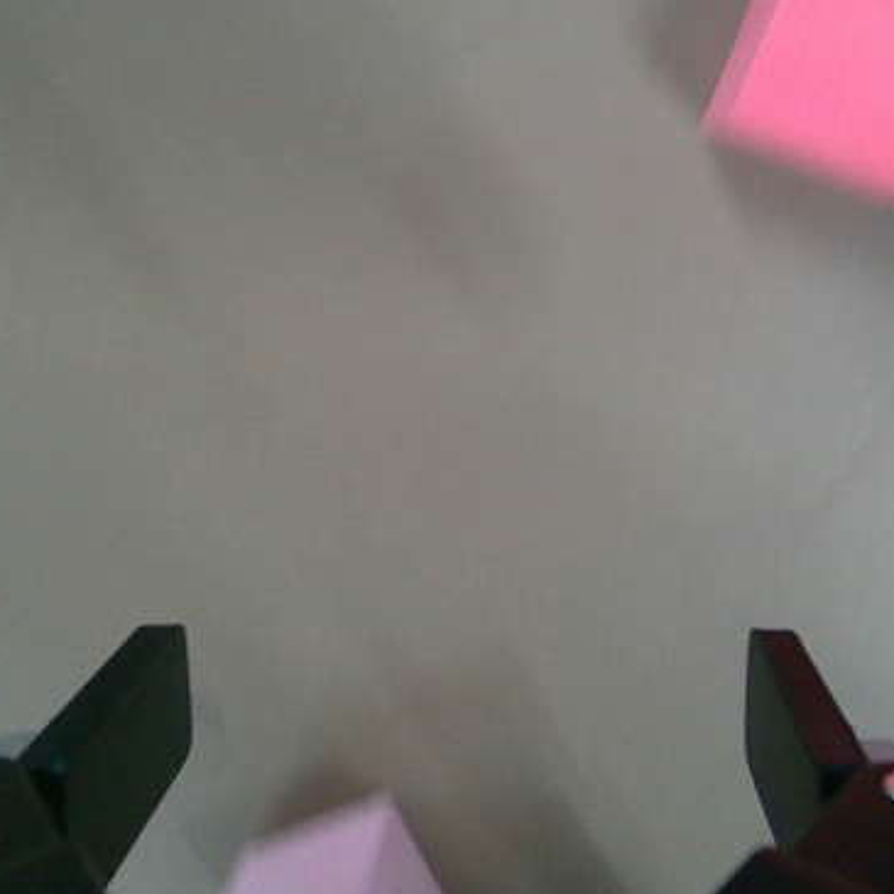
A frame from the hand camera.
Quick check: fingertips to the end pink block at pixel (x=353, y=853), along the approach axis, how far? Around 139 millimeters to go.
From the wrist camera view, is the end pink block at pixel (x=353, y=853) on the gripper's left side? yes
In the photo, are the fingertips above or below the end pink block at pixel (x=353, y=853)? The fingertips appear above the end pink block at pixel (x=353, y=853) in the photo.
